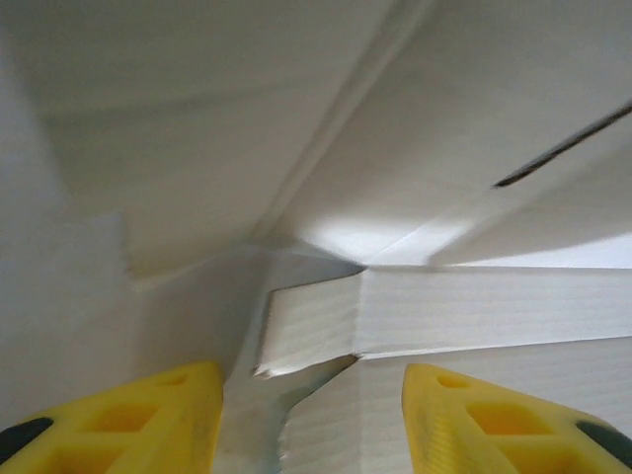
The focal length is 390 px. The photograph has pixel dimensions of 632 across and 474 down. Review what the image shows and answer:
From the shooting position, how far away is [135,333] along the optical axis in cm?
9.1

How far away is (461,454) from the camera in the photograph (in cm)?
6.0

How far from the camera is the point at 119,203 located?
0.09m

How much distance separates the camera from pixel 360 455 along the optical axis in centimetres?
10.8

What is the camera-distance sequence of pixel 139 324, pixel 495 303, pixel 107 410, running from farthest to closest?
pixel 495 303
pixel 139 324
pixel 107 410

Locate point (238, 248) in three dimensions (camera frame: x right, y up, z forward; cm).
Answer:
(-1.8, -0.2, 10.1)

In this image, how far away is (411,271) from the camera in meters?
0.12

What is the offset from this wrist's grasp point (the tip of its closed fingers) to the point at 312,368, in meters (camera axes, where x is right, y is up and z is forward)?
(0.000, -0.001, 0.012)

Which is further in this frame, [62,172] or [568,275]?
[568,275]

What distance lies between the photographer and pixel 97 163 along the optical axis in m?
0.09

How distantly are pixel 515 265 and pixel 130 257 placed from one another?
0.383 feet

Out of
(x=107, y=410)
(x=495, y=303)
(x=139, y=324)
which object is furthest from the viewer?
(x=495, y=303)

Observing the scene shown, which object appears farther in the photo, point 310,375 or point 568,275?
point 568,275

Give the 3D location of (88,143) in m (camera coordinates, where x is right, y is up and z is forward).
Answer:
(-0.052, 0.023, 0.090)

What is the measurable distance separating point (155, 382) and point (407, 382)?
56mm

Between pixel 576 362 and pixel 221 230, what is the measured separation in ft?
0.44

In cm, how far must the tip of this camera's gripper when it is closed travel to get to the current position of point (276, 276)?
2.8

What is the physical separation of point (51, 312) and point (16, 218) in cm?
2.2

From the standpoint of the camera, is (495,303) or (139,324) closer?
(139,324)

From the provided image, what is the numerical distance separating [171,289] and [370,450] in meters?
0.07

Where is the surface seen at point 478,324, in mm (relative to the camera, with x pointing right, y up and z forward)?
(55, -27, 126)

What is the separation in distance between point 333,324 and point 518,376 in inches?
2.82

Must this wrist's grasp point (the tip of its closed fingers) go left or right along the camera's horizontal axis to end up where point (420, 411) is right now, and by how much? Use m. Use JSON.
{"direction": "right", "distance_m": 0.023}

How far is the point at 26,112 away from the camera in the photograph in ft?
0.28

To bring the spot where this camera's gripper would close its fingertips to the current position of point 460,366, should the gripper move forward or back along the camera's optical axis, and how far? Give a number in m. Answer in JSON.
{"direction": "forward", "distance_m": 0.028}

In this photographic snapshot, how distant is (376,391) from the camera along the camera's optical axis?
11.1 cm

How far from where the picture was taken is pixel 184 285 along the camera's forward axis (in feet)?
0.31
